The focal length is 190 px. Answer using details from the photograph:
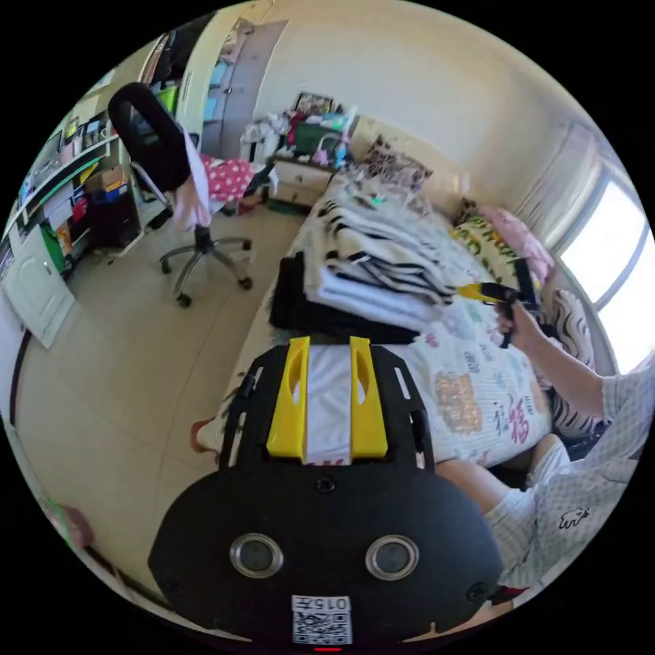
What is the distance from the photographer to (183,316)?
754mm

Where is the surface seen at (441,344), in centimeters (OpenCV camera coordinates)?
(30.0, 3.0, 47.6)

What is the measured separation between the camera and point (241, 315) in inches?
33.51

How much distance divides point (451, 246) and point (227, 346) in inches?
56.17

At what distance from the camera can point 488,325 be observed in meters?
0.627

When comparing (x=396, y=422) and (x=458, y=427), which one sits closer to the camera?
(x=396, y=422)

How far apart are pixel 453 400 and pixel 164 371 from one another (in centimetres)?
103.3

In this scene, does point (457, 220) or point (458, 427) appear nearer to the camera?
point (458, 427)

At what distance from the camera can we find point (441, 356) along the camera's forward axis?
1.487ft

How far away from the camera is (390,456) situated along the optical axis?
5.8 centimetres

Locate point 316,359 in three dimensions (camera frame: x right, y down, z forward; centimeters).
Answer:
(-2.9, 4.8, 34.6)

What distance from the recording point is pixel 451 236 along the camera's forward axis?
1203mm

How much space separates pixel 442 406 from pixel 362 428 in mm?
404

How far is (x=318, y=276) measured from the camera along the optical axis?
0.245m

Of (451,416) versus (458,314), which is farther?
(458,314)

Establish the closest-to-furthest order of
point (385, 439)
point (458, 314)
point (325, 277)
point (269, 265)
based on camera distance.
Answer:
point (385, 439) < point (325, 277) < point (458, 314) < point (269, 265)

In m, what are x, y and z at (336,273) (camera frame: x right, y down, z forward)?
(0.006, -0.083, 0.254)

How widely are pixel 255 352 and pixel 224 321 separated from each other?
1.875ft

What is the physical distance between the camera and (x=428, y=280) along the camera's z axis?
0.300 metres

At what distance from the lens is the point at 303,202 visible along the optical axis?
1348 millimetres

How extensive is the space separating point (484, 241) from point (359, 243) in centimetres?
167.1

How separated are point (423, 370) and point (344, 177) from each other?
148.6cm

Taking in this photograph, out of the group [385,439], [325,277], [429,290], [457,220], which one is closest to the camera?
[385,439]
